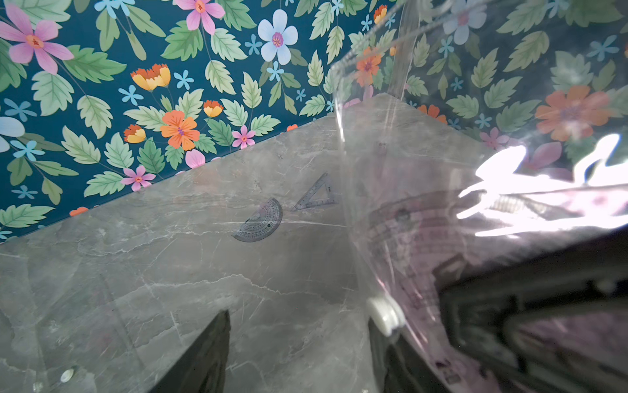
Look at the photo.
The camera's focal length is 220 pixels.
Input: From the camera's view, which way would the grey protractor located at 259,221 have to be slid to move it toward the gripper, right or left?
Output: Right
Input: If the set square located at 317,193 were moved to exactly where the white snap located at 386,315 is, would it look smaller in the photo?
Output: No
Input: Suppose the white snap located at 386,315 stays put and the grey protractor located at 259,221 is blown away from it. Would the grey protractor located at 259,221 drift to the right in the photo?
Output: No
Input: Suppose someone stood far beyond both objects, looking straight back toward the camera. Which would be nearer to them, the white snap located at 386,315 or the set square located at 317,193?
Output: The set square
